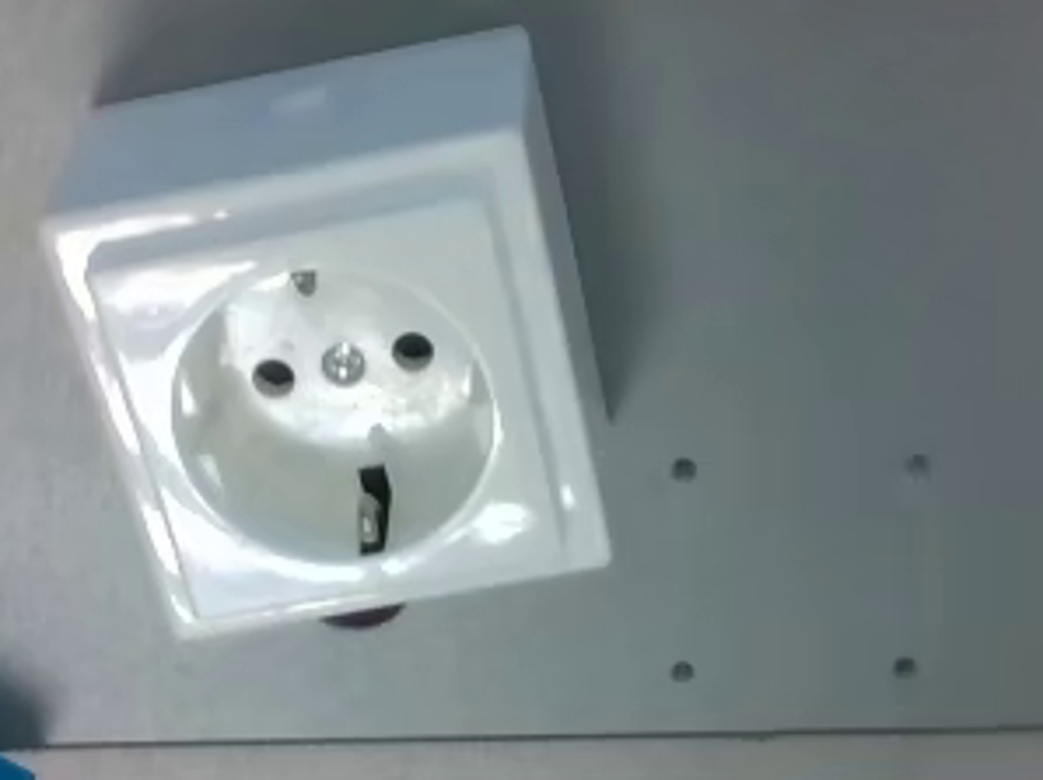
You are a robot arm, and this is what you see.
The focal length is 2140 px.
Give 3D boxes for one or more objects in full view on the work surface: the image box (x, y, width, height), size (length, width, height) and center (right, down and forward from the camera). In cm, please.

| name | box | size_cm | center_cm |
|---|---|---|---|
| white power socket | [46, 28, 563, 609] | [6.1, 6.0, 5.2] | [-2.2, -1.0, 29.2] |

